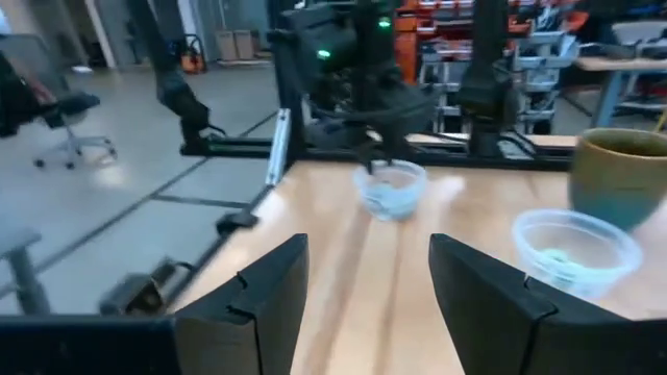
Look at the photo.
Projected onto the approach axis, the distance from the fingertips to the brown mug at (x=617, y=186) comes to 25 centimeters.
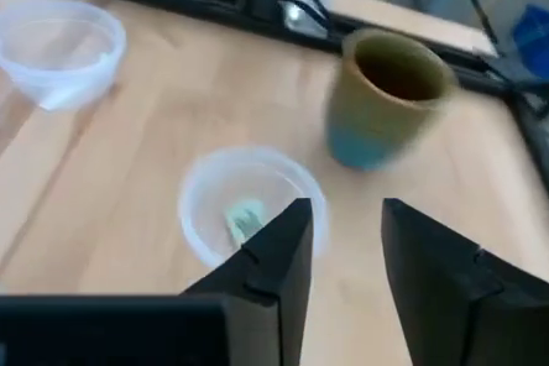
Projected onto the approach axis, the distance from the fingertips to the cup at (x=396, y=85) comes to 28 centimeters.
